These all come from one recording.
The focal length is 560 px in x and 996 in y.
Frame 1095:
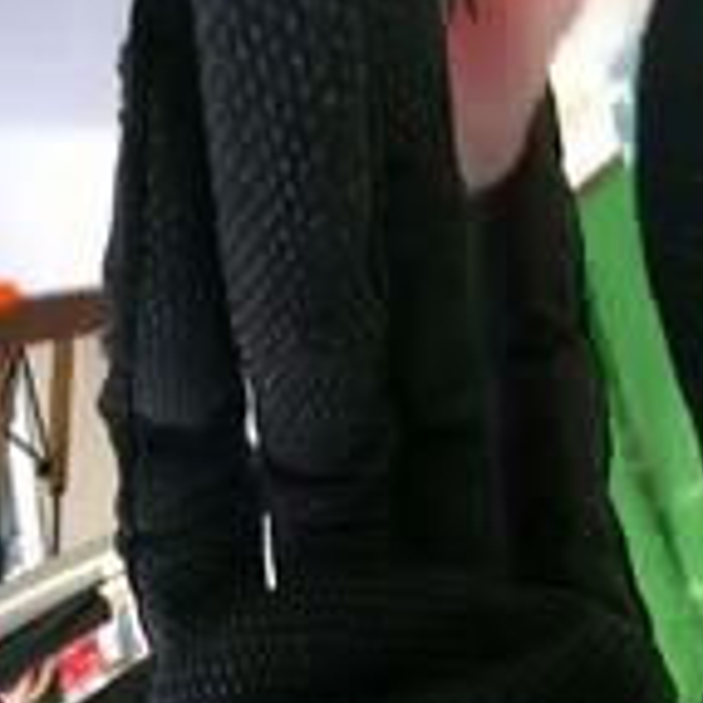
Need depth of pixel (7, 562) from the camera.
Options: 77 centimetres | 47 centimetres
77 centimetres
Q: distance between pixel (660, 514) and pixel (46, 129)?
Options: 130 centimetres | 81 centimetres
130 centimetres
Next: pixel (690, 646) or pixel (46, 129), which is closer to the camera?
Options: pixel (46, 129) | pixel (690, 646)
pixel (46, 129)
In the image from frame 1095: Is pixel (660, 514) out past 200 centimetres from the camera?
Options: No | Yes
No
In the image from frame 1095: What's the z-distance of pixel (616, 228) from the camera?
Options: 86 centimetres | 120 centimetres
120 centimetres
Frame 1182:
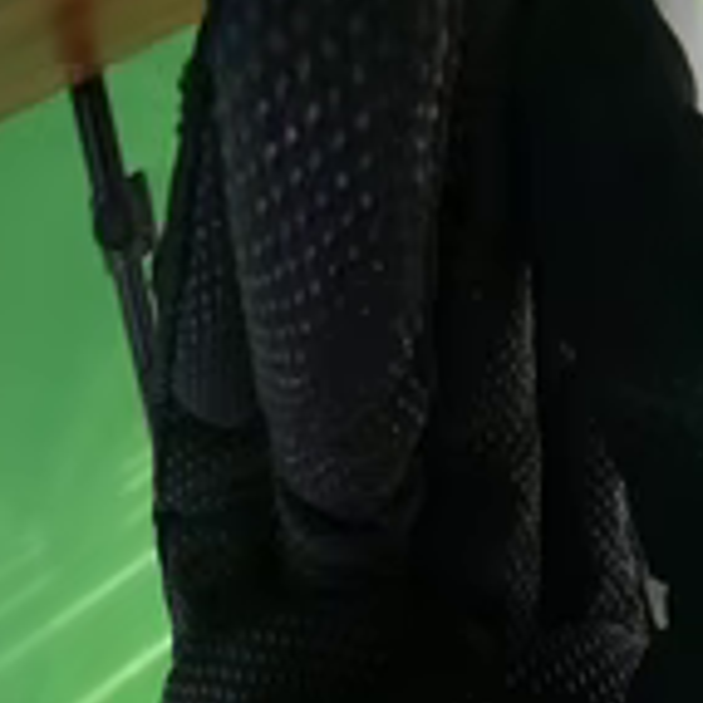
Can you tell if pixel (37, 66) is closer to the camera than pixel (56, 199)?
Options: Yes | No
Yes
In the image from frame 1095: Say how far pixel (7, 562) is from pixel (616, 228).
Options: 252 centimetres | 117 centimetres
117 centimetres
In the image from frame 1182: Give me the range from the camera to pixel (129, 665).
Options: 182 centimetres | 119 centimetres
119 centimetres
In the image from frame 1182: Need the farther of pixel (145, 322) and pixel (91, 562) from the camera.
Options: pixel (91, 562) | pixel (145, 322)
pixel (91, 562)
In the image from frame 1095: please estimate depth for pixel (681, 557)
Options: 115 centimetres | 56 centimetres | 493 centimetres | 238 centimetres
115 centimetres
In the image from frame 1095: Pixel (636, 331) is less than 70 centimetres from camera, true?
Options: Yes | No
No
